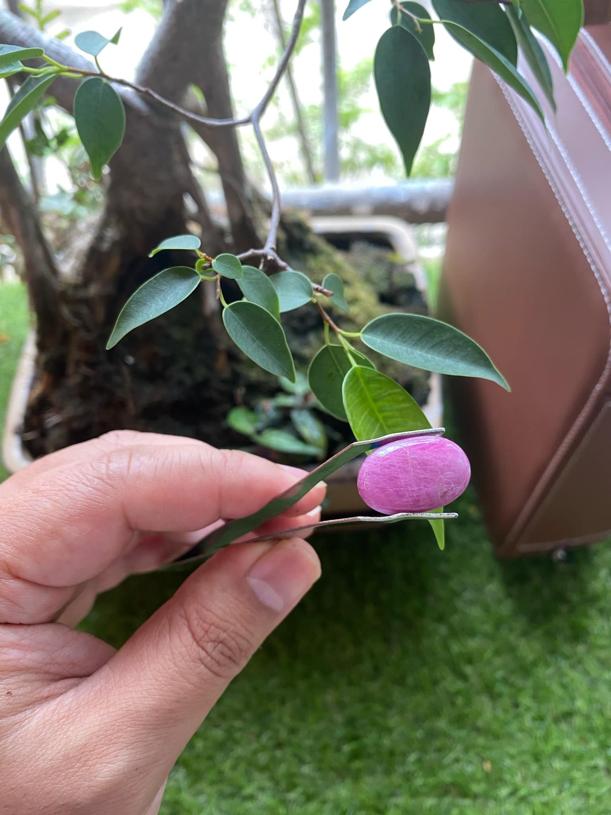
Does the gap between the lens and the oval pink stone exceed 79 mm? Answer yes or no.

Yes.

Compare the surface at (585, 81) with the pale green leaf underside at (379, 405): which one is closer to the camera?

The pale green leaf underside at (379, 405).

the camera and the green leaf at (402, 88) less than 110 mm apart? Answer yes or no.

No.

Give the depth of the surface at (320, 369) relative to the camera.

212 mm.

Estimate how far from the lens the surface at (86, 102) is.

204 mm.

